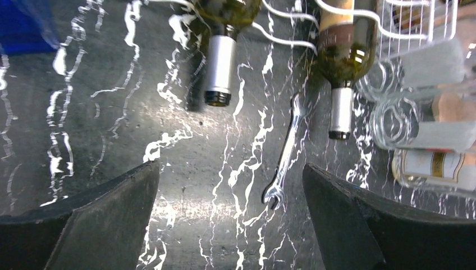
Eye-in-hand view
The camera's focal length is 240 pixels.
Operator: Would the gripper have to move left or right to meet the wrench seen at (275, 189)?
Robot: Right
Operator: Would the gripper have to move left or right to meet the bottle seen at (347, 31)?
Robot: Right
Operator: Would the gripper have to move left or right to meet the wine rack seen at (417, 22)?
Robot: Right
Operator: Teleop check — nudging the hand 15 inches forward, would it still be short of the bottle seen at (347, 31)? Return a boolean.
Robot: False
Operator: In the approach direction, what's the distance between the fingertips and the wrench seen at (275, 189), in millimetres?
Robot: 79 millimetres
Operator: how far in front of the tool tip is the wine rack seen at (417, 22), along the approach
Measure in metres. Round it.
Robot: 0.22 metres
